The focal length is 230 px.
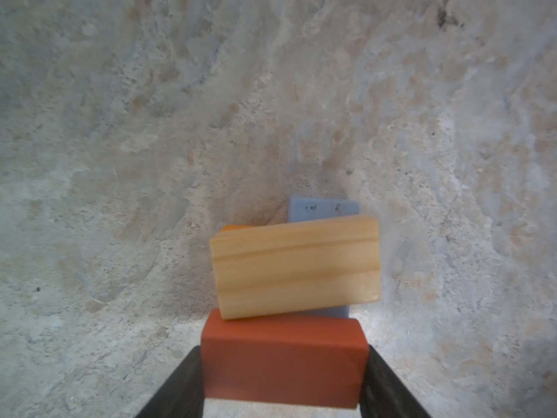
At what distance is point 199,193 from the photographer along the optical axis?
0.109 meters

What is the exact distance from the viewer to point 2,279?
0.111 metres

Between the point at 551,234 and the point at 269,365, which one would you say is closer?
the point at 269,365

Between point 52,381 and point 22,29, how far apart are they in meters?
0.154

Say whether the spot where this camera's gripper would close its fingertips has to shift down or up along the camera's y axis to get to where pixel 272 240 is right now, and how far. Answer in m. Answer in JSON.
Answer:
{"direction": "up", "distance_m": 0.046}

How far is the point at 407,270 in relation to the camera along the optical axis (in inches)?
4.55

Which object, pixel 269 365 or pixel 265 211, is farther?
pixel 265 211

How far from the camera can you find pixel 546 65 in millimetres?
107

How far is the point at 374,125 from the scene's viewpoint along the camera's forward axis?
10.8cm

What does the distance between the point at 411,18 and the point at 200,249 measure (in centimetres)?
13.3

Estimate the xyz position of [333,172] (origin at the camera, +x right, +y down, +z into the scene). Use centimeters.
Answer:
(2.5, -1.5, 11.0)

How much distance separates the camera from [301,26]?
0.103 m

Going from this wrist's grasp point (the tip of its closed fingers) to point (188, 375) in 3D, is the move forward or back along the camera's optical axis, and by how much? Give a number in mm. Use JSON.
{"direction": "back", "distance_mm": 18}

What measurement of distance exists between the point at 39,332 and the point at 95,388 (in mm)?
39

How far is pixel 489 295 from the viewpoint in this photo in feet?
0.388

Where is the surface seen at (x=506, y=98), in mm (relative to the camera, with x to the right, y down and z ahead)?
(103, -46, 108)

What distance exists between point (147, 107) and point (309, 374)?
0.400 feet

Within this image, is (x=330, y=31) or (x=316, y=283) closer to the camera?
(x=316, y=283)

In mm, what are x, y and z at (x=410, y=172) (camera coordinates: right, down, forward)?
(62, -16, 111)

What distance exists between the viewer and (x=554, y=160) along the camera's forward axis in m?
0.112

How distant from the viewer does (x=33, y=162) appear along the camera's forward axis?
4.16 inches

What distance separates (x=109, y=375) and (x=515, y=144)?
22.6cm

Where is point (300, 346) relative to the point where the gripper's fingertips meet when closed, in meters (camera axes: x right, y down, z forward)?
(0.008, -0.010, -0.010)

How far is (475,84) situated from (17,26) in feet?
0.639

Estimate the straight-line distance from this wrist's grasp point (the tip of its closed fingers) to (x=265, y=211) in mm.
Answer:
58
